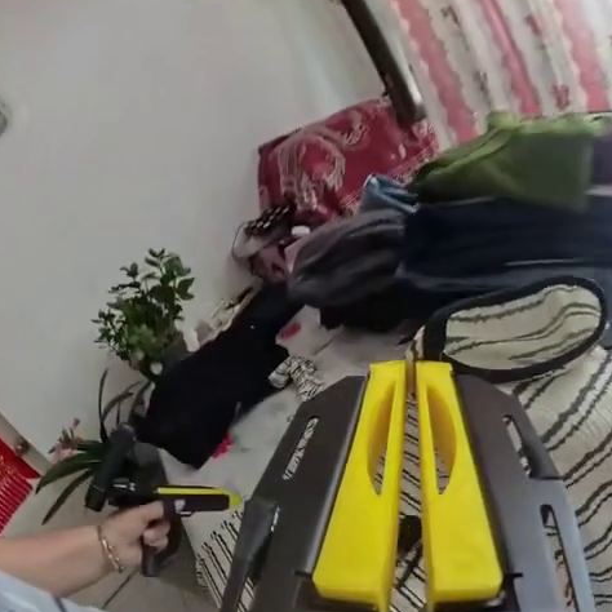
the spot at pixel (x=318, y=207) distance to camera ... 1.290 m
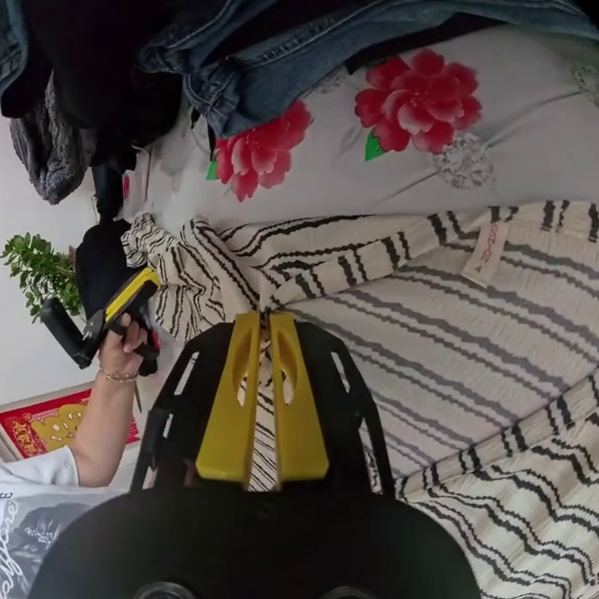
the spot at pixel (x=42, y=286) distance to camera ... 0.549 m
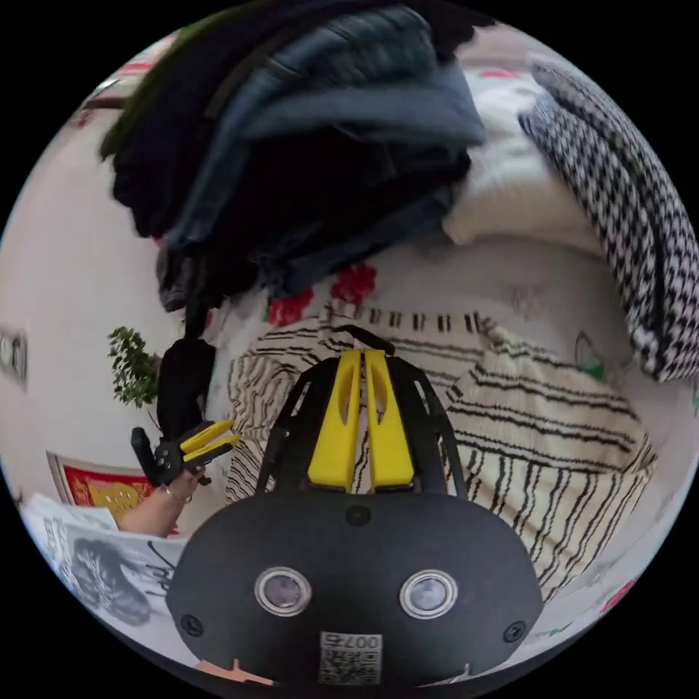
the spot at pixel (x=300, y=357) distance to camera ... 0.297 m
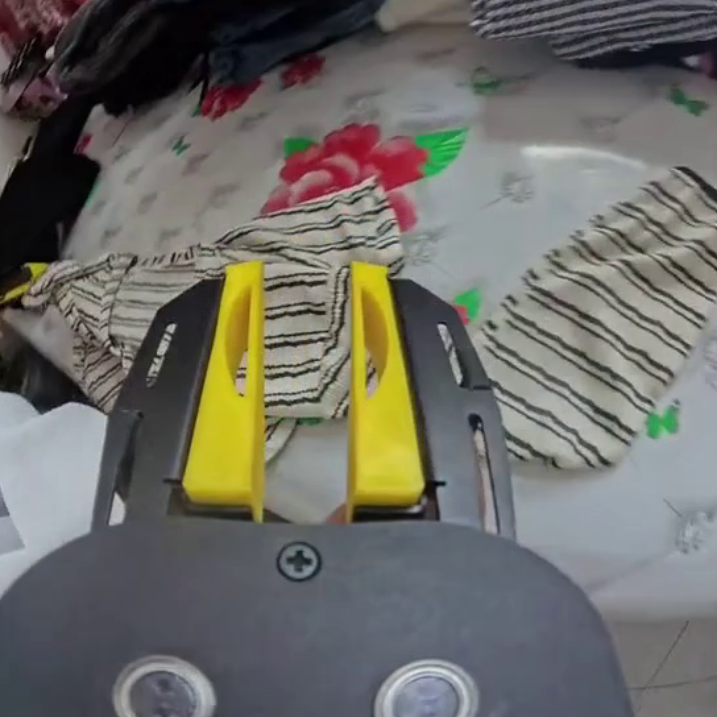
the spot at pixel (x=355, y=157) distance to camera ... 0.357 m
